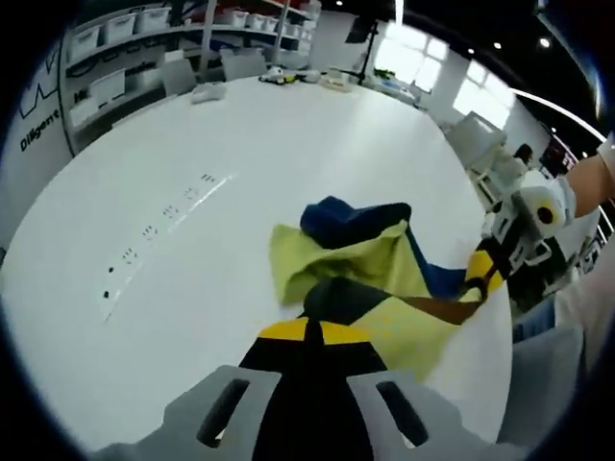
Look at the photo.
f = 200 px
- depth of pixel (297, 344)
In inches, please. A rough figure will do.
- 3 inches
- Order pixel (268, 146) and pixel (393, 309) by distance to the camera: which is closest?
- pixel (393, 309)
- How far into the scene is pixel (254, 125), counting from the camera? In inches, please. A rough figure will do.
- 17 inches
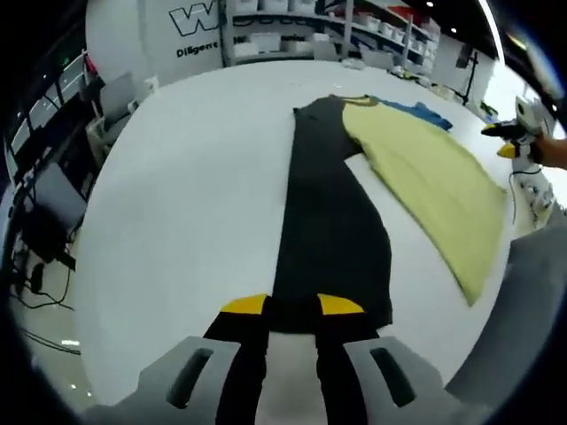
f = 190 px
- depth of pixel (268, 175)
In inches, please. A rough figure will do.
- 8 inches
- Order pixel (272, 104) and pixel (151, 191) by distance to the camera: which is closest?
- pixel (151, 191)
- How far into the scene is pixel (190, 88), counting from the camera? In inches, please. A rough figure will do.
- 19 inches
